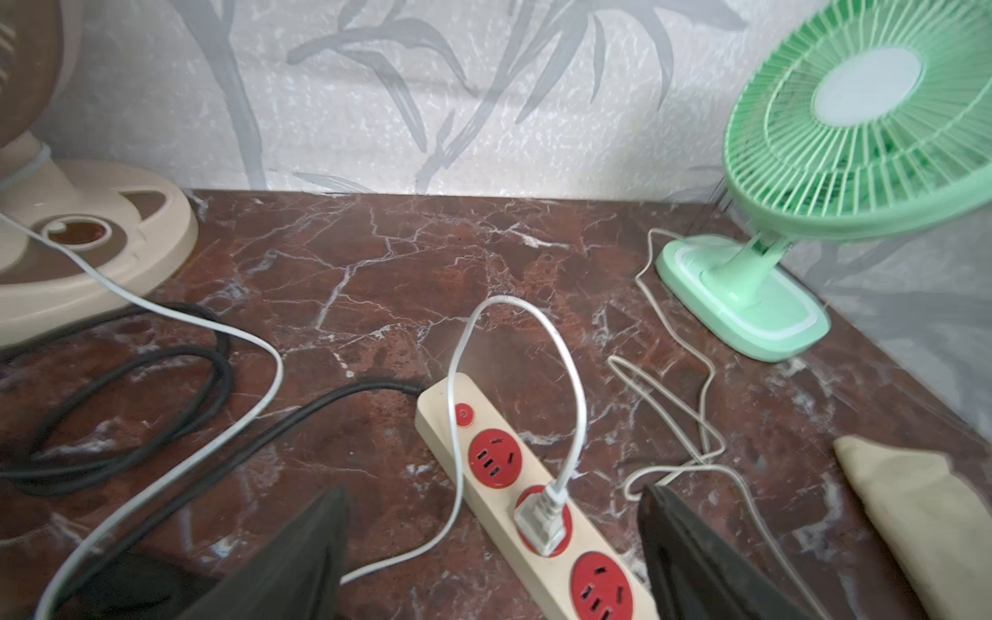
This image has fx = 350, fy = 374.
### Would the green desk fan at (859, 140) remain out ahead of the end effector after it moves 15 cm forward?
yes

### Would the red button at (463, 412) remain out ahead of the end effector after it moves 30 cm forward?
no

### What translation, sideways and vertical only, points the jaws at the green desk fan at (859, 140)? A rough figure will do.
right by 30 cm; up by 7 cm

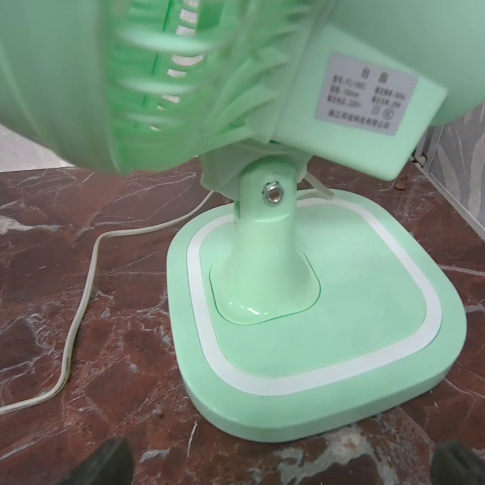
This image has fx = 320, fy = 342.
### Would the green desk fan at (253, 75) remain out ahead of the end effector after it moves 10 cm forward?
no

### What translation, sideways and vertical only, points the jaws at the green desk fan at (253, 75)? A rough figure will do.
left by 1 cm; up by 9 cm

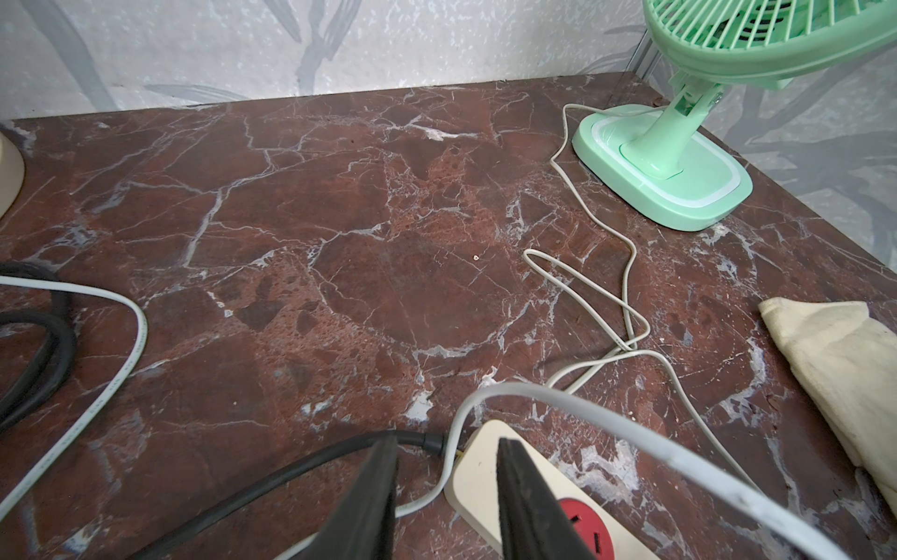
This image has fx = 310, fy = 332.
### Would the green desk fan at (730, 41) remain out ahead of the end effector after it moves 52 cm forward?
no

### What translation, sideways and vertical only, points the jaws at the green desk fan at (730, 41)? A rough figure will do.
right by 21 cm; up by 13 cm

